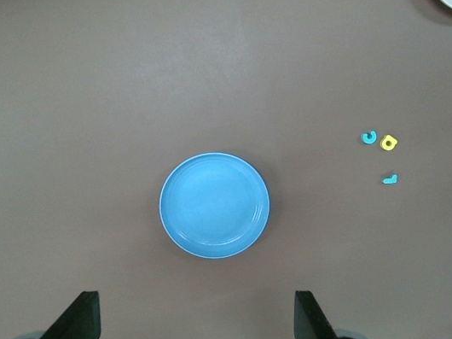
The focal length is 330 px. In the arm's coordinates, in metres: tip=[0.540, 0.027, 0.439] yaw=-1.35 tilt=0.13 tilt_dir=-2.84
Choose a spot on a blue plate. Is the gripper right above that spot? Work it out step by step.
Blue plate: at (213, 198)
Spot straight below the gripper: (210, 156)
Gap right in the image: about 0.003 m
Gap up in the image: about -0.082 m
Image right, in the arm's axes = (cos(yaw), sin(yaw)) = (cos(-1.35), sin(-1.35)) = (0.219, -0.976)
Image up, in the arm's axes = (-sin(yaw), cos(yaw)) = (0.976, 0.219)
Move = gap right * image right + gap up * image up = 0.003 * (0.219, -0.976) + (-0.082) * (0.976, 0.219) = (-0.079, -0.021) m
Target = tip + move = (0.540, 0.027) + (-0.079, -0.021) = (0.461, 0.006) m
Distance to move = sqrt((-0.079)^2 + (-0.021)^2) = 0.082 m
Lined up (within 0.02 m)? 0.082 >= 0.02, so no
